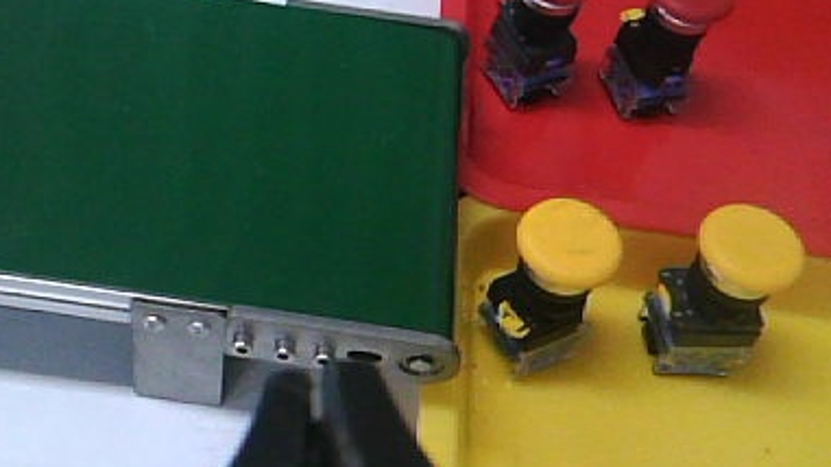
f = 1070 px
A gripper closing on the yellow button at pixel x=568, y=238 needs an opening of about 3.6 cm.
